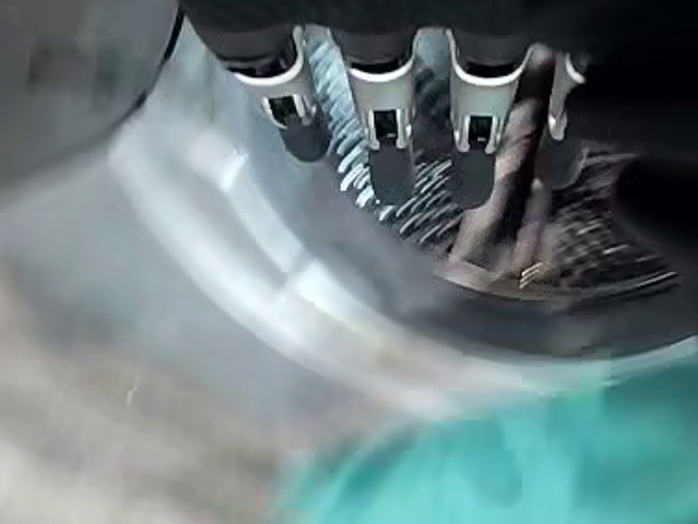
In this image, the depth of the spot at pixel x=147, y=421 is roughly 55 cm.
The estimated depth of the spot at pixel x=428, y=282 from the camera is 41 cm.
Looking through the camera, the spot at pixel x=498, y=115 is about 13 cm away.
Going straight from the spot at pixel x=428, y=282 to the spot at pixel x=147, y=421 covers 30 cm.
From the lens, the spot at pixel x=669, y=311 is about 33 cm away.
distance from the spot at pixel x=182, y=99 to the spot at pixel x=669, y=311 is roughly 31 cm
